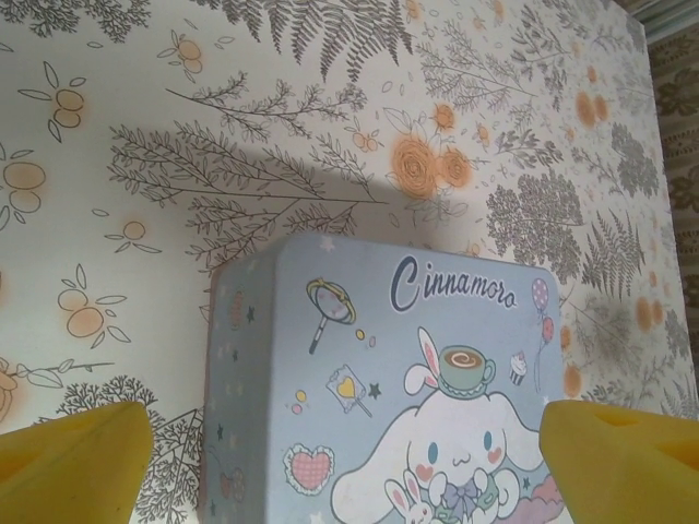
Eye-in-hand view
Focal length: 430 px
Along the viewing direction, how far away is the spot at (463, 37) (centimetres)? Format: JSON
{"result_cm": 34.1}

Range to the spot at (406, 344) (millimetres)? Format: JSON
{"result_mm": 167}

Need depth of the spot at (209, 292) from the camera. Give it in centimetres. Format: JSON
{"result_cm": 19.9}

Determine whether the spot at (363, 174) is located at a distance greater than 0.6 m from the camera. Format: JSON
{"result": false}

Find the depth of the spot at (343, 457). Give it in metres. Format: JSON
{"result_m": 0.145}

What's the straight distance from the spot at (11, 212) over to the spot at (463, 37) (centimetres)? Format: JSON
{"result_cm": 32.8}

